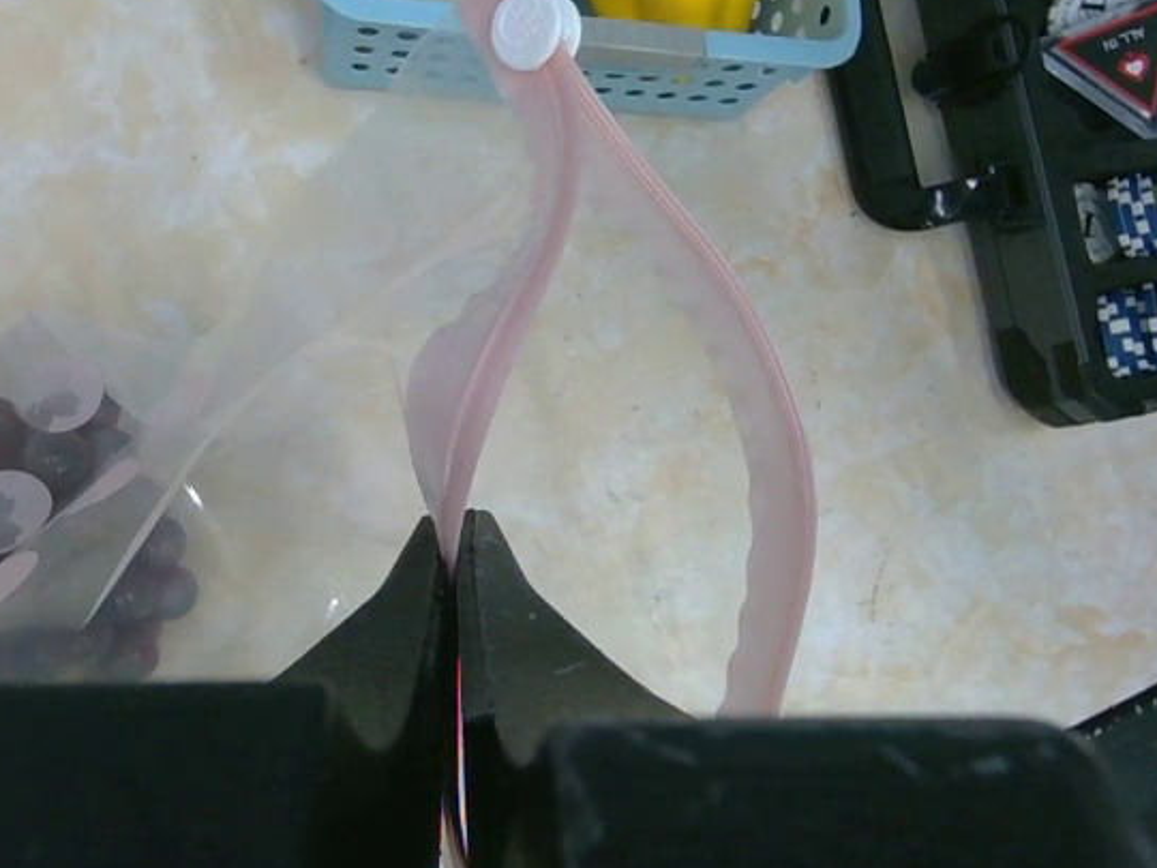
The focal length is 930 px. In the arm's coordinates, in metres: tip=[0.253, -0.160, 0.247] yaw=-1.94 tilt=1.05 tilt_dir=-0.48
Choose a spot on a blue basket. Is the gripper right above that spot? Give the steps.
Blue basket: pixel (680, 71)
Where the gripper would land: (346, 556)
Error right in the image ~ 0.123 m
Error up in the image ~ 0.191 m
Image right, in the arm's axes = (cos(yaw), sin(yaw)) = (cos(-1.94), sin(-1.94)) = (-0.361, -0.933)
Image up, in the arm's axes = (-sin(yaw), cos(yaw)) = (0.933, -0.361)
Move = error right * image right + error up * image up = 0.123 * (-0.361, -0.933) + 0.191 * (0.933, -0.361) = (0.134, -0.184) m
New position = tip + move = (0.253, -0.160) + (0.134, -0.184) = (0.387, -0.344) m
Length of the move = sqrt(0.134**2 + (-0.184)**2) = 0.228 m
Lined up (within 0.02 m)? 0.228 >= 0.02, so no
